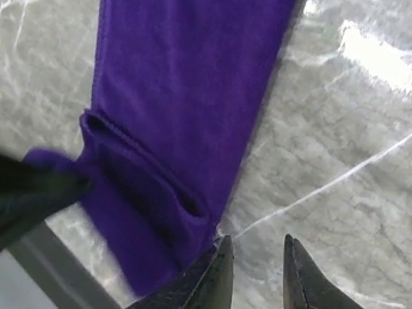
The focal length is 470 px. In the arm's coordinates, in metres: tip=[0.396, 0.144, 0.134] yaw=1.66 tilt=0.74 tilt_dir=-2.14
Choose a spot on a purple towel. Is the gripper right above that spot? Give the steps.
Purple towel: pixel (193, 26)
Going straight down, the gripper lands at: (405, 144)
Error right in the picture ~ -0.137 m
Error up in the picture ~ 0.048 m
Picture right, in the arm's axes = (cos(yaw), sin(yaw)) = (cos(1.66), sin(1.66)) = (-0.089, 0.996)
Picture up, in the arm's axes = (-sin(yaw), cos(yaw)) = (-0.996, -0.089)
Move = error right * picture right + error up * picture up = -0.137 * (-0.089, 0.996) + 0.048 * (-0.996, -0.089) = (-0.036, -0.141) m
New position = tip + move = (0.396, 0.144) + (-0.036, -0.141) = (0.360, 0.003) m
Distance to move = sqrt((-0.036)**2 + (-0.141)**2) = 0.146 m
Lined up (within 0.02 m)? 0.146 >= 0.02, so no
